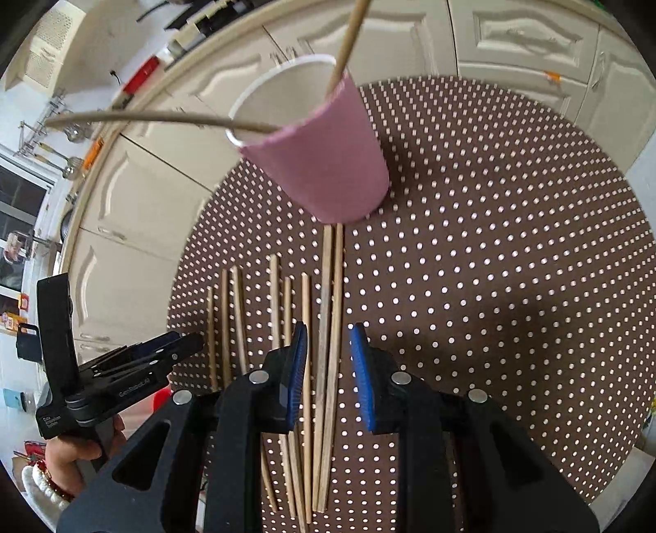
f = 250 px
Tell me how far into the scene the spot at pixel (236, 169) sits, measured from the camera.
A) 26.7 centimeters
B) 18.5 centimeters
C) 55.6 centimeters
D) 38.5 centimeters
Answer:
A
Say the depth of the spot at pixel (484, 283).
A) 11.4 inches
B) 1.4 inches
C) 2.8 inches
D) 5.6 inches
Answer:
D
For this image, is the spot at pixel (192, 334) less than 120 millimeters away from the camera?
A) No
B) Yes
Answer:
A
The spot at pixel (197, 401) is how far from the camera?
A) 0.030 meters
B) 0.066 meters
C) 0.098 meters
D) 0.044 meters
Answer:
B
